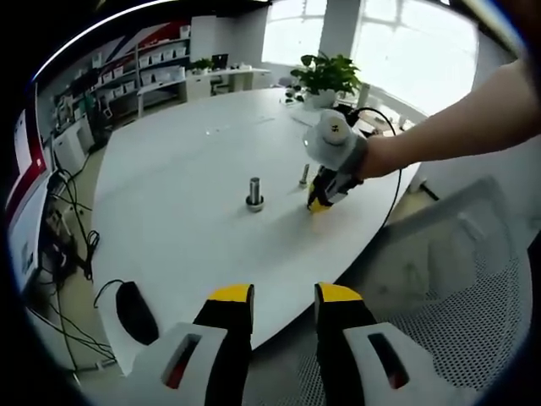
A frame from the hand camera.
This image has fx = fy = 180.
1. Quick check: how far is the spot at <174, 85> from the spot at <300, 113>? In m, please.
~5.12 m
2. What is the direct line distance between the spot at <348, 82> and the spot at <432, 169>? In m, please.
~1.93 m
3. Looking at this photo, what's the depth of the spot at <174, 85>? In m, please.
~3.56 m
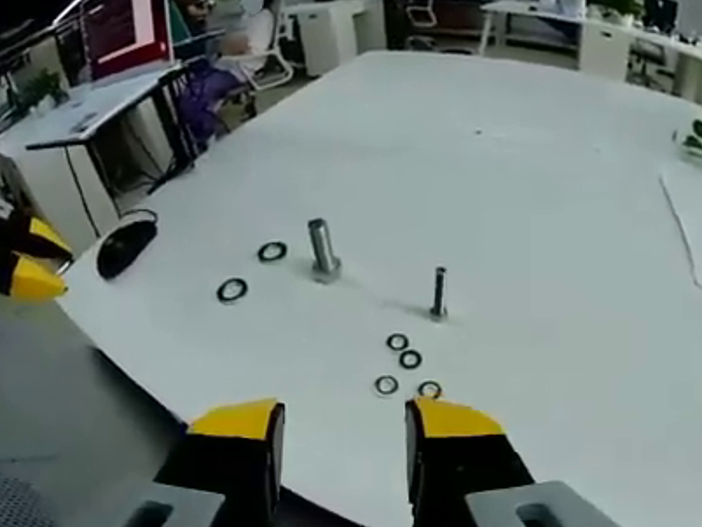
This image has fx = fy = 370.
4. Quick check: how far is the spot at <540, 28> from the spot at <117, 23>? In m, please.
~5.15 m
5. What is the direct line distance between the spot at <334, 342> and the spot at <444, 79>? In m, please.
~0.76 m
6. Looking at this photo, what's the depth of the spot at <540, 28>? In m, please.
~3.76 m
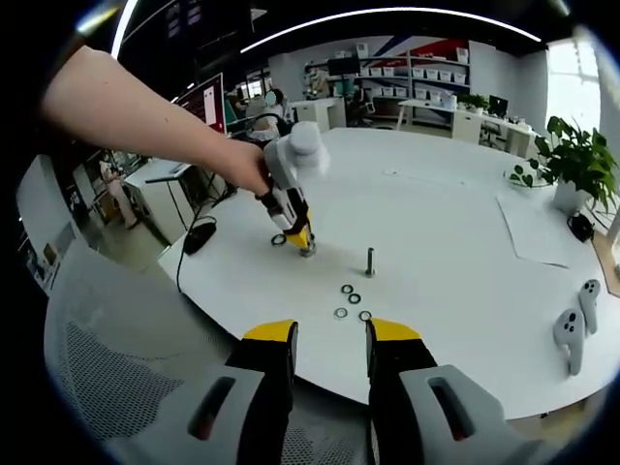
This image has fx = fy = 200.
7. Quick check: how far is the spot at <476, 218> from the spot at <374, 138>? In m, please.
~0.69 m
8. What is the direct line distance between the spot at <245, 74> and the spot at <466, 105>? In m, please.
~5.51 m
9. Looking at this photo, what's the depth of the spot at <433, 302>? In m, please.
~0.27 m
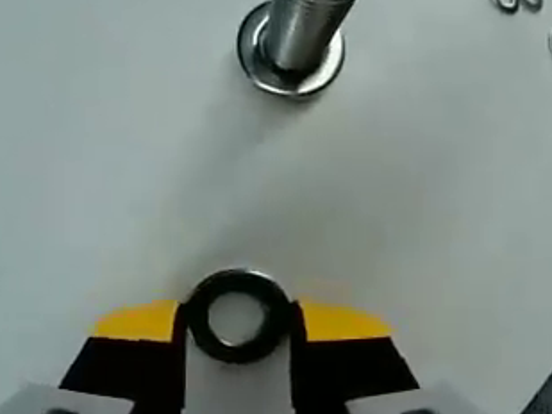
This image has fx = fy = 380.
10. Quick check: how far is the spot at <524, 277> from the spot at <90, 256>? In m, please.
~0.18 m
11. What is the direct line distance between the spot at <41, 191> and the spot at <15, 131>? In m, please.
~0.03 m
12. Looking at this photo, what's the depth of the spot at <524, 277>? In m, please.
~0.14 m
